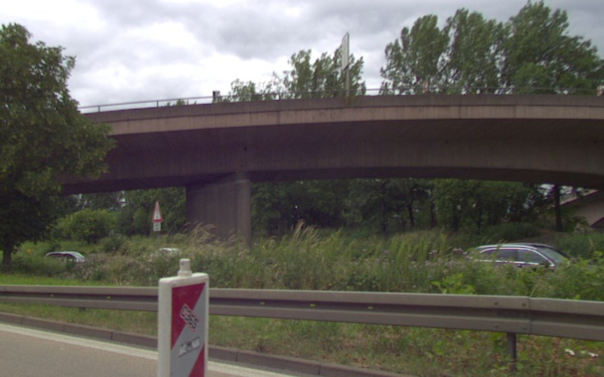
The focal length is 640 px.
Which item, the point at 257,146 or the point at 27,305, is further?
the point at 257,146

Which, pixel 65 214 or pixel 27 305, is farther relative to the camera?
pixel 65 214

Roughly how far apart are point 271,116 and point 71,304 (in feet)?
74.5

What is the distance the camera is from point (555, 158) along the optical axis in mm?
40294

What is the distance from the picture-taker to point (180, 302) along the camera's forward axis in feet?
25.6

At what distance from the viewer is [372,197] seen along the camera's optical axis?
2056 inches

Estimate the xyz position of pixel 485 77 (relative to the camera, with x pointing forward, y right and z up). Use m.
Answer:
(57.30, 15.06, 9.03)

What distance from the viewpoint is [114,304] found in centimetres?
837

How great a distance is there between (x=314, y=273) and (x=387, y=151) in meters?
24.9

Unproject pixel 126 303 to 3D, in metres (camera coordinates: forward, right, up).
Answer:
(8.29, -2.36, -1.51)

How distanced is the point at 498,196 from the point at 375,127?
2246 cm

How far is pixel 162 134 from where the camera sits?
1233 inches

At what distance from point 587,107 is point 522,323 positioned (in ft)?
109

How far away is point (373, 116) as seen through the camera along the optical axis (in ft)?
105

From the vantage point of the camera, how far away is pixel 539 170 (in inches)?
1571

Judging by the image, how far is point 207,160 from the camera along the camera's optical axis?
34526 millimetres

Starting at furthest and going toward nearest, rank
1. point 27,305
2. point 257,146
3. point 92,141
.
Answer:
point 257,146 → point 92,141 → point 27,305

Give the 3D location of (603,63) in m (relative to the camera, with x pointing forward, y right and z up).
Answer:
(56.84, 23.92, 9.78)

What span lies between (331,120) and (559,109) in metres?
12.0

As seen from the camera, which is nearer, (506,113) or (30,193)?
(30,193)

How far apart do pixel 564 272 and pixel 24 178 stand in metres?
14.2

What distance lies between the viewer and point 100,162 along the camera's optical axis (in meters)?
18.7

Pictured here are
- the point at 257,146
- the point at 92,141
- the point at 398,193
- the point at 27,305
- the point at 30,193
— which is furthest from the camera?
the point at 398,193
